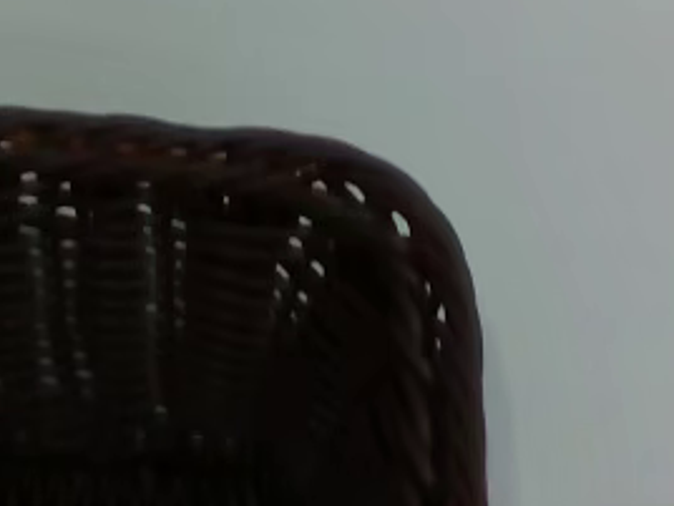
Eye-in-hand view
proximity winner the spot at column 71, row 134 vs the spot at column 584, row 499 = spot at column 71, row 134
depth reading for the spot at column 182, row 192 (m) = 0.294
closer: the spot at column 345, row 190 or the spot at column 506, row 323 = spot at column 345, row 190
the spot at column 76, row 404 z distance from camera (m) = 0.354
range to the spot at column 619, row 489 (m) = 0.377
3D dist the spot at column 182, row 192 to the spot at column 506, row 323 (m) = 0.133
